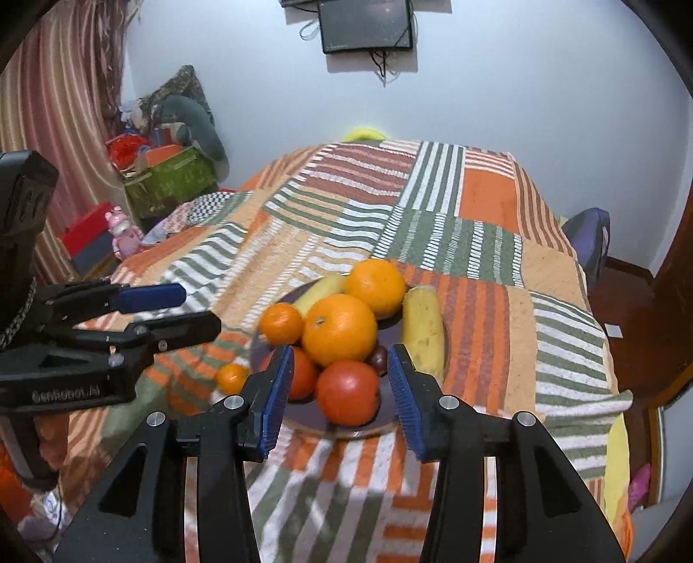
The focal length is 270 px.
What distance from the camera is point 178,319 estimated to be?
0.12 meters

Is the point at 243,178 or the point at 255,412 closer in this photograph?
the point at 255,412

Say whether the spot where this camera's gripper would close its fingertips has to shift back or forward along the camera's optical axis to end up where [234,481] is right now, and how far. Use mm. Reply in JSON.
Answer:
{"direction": "back", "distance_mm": 84}

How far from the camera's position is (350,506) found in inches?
5.64

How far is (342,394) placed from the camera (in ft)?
0.58

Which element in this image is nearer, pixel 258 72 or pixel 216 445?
pixel 216 445

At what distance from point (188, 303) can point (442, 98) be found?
122.2 centimetres

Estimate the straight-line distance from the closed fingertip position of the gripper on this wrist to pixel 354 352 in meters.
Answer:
0.08

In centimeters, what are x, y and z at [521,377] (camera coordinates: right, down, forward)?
(17.4, 8.7, 20.2)

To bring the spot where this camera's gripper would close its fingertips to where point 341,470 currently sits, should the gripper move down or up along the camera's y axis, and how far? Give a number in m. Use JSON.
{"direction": "down", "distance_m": 0.099}

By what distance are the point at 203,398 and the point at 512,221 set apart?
50.7 centimetres

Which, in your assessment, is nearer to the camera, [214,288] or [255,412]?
[255,412]

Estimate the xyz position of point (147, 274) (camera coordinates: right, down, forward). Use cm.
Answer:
(-30.0, -1.9, 34.3)

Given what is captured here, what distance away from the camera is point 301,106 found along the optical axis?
1.11 m

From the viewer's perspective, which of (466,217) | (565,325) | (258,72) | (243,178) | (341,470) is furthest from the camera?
(243,178)

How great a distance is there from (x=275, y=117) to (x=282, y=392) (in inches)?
57.62

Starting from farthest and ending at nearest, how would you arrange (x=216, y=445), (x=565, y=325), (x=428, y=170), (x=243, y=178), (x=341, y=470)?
(x=243, y=178) → (x=428, y=170) → (x=565, y=325) → (x=341, y=470) → (x=216, y=445)

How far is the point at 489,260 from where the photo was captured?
13.51 inches

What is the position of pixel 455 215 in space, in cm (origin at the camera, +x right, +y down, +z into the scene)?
(18.9, -11.7, 39.7)

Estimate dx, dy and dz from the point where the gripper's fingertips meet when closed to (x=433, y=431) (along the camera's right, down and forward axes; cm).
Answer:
(2.6, 0.4, -6.5)

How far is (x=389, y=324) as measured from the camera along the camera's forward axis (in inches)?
10.74

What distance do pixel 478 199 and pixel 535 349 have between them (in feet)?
0.98

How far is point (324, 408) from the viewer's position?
184 millimetres

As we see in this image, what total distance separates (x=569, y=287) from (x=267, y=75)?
1.47 meters

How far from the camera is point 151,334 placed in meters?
0.10

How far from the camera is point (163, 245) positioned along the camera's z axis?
0.42 m

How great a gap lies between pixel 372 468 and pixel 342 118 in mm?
1335
